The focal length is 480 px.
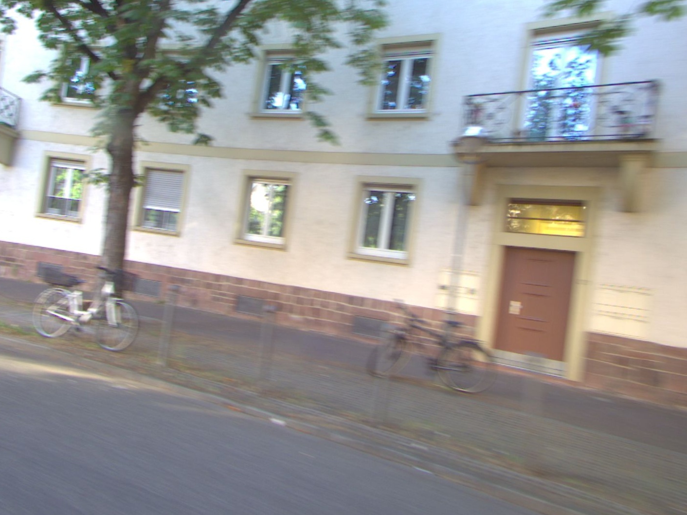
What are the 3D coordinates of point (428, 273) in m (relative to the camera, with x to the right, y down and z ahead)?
(1.74, 0.31, 9.94)

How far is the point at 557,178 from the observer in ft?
29.6

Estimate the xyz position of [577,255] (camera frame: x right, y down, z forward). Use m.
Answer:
(4.26, -0.03, 8.96)

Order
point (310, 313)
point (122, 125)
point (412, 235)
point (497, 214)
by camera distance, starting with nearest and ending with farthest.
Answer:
point (122, 125)
point (497, 214)
point (412, 235)
point (310, 313)

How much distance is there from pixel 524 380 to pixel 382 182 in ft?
15.5

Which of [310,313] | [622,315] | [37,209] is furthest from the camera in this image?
[37,209]

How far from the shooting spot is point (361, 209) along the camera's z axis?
10.8 meters

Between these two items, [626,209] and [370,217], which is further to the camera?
[370,217]

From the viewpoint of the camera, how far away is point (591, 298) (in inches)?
338

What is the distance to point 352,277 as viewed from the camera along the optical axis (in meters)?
10.6

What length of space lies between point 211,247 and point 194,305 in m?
1.44

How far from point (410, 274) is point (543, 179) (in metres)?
3.04

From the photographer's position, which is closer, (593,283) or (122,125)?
(122,125)

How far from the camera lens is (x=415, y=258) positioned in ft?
33.1

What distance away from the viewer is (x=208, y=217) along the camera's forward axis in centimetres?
1193

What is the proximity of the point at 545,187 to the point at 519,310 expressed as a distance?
7.39 feet

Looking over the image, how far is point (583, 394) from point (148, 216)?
422 inches

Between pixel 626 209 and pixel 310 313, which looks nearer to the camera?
pixel 626 209

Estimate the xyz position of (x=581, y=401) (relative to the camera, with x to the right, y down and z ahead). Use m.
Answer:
(3.64, 2.13, 7.50)

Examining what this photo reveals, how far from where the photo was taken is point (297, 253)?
11.1 meters

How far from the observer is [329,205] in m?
11.0

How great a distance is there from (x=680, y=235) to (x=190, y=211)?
10230 mm

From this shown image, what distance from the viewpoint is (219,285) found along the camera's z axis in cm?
1164
